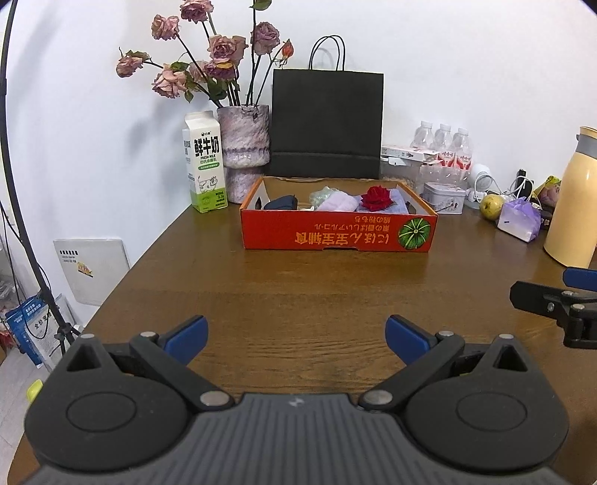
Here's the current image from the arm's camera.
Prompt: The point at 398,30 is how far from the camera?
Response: 0.539 m

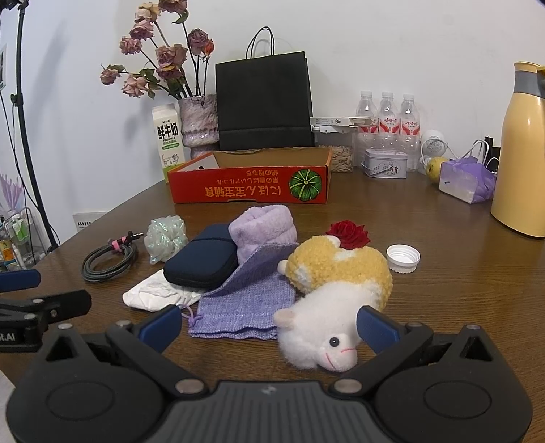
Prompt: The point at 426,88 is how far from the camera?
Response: 0.620 m

